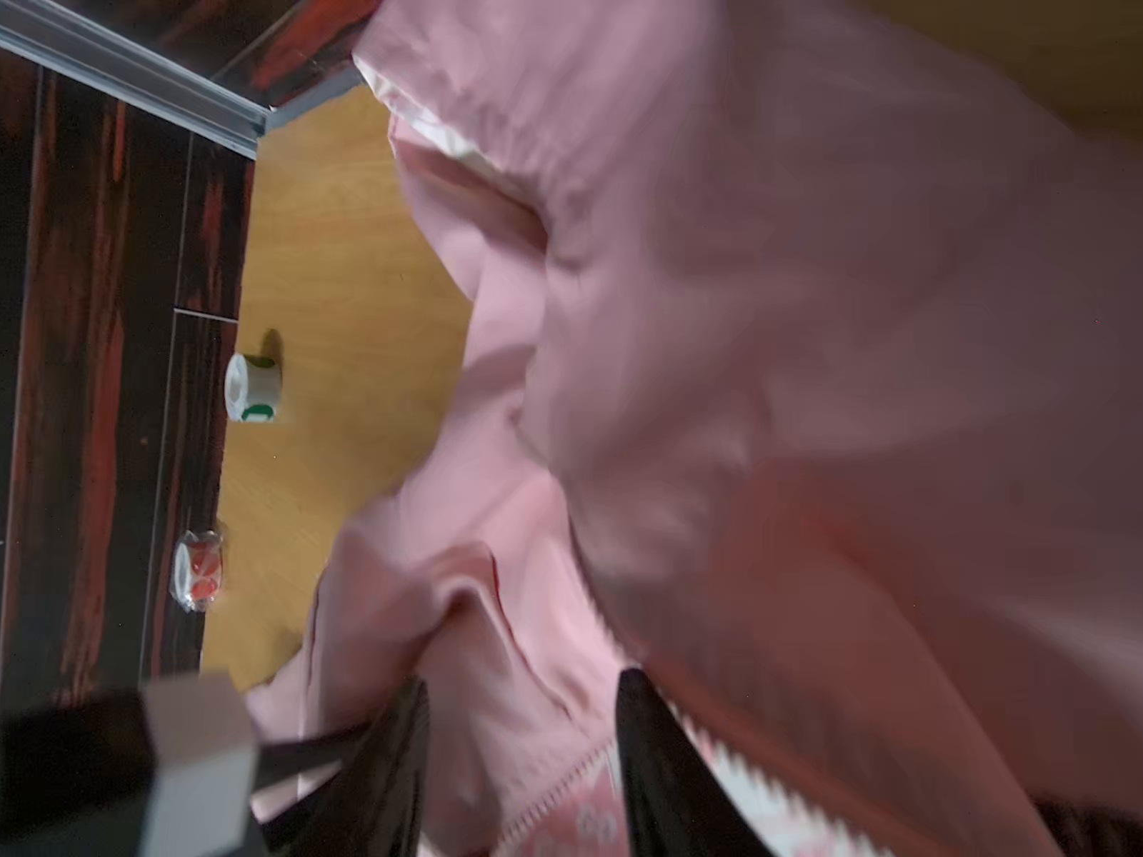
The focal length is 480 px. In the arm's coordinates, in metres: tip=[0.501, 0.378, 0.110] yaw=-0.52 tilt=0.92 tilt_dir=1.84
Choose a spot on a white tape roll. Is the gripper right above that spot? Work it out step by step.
White tape roll: pixel (252, 373)
Where the gripper would land: (510, 698)
Offset right in the picture ≈ -0.354 m
Offset up in the picture ≈ 0.127 m
Picture right, in the arm's axes = (cos(yaw), sin(yaw)) = (cos(-0.52), sin(-0.52)) = (0.868, -0.497)
Picture up, in the arm's axes = (-sin(yaw), cos(yaw)) = (0.497, 0.868)
Move = offset right × picture right + offset up × picture up = -0.354 × (0.868, -0.497) + 0.127 × (0.497, 0.868) = (-0.244, 0.286) m
New position = tip + move = (0.501, 0.378) + (-0.244, 0.286) = (0.257, 0.664) m
Length of the move = √((-0.244)² + 0.286²) = 0.376 m
Lined up (within 0.02 m)? 0.376 ≥ 0.02, so no
